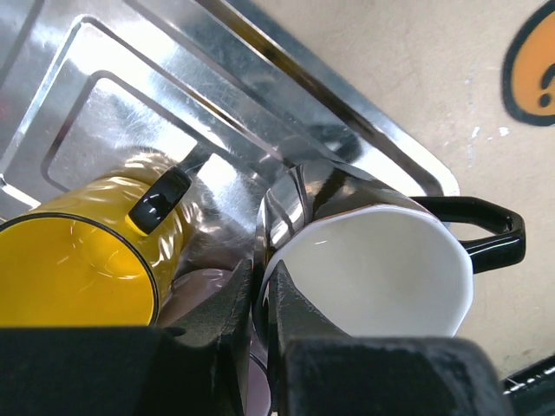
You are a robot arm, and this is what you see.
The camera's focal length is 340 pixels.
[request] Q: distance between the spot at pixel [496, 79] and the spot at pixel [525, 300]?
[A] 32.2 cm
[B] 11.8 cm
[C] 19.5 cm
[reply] [C]
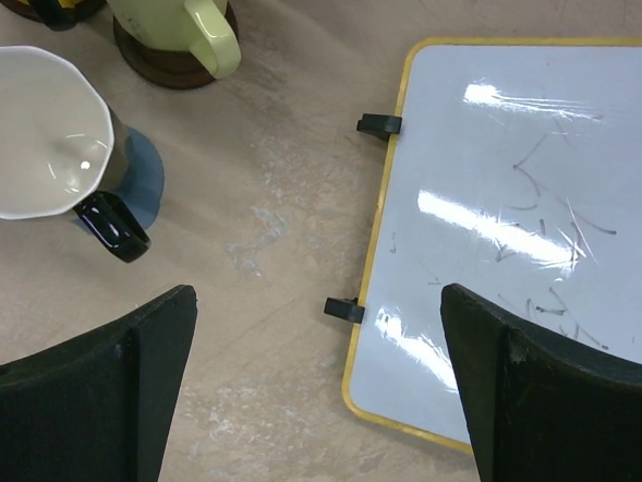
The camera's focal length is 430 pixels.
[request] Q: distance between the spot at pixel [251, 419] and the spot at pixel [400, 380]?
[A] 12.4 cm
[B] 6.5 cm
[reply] [A]
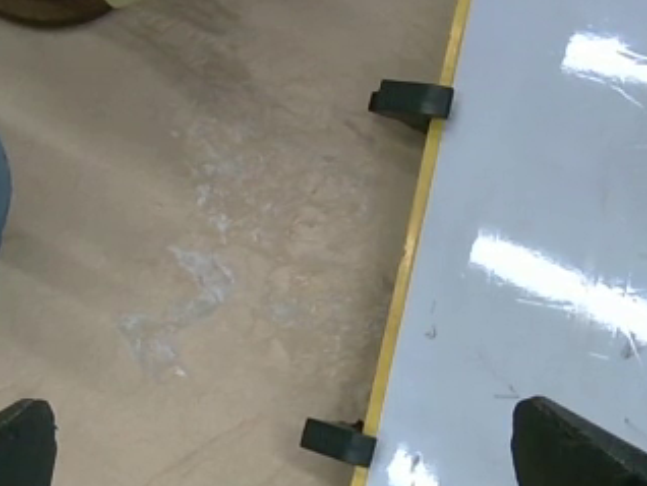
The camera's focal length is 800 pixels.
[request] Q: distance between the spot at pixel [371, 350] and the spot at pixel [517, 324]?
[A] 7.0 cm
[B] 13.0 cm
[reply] [A]
